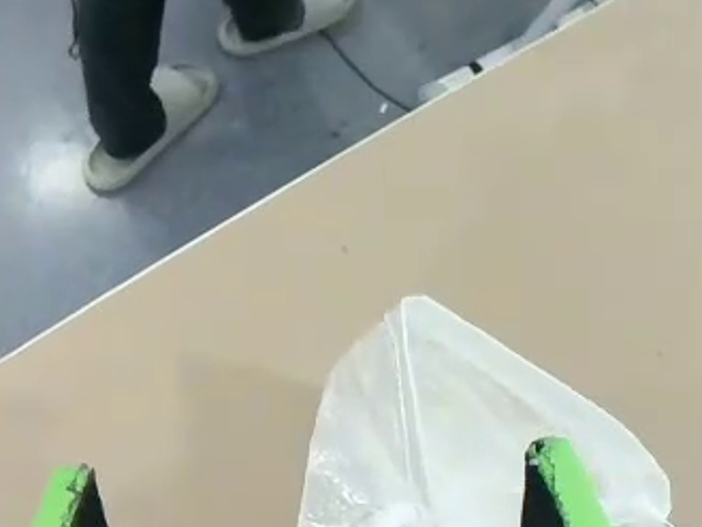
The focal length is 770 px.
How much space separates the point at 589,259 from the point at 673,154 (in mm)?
108

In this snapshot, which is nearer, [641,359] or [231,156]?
[641,359]

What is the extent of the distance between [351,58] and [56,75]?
0.558m

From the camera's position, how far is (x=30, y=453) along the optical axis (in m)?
0.363

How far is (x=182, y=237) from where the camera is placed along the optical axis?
1297mm

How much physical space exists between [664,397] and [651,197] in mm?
130

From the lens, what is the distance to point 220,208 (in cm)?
132.4

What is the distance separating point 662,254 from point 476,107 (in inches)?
6.01

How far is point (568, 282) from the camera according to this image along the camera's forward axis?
45.1 cm

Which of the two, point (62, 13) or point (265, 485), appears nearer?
point (265, 485)

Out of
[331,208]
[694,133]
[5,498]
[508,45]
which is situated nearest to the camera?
[5,498]

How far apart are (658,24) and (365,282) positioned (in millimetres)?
302

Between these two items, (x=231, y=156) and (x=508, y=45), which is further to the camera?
(x=508, y=45)

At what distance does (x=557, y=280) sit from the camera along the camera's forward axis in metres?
0.449

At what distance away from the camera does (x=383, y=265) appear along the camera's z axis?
428 mm

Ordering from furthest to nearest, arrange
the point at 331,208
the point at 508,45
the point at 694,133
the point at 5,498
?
the point at 508,45, the point at 694,133, the point at 331,208, the point at 5,498

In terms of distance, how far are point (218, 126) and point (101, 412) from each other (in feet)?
3.410

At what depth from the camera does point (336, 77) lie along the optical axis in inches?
56.42

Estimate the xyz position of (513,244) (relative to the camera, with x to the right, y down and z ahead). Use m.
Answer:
(0.095, -0.011, 0.448)

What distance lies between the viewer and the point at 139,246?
127.7 centimetres

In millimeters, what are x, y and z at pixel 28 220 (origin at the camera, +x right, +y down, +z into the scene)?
(-547, -73, 1238)

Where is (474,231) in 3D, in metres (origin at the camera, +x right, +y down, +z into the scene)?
(0.072, -0.019, 0.445)

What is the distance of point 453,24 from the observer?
1.539m
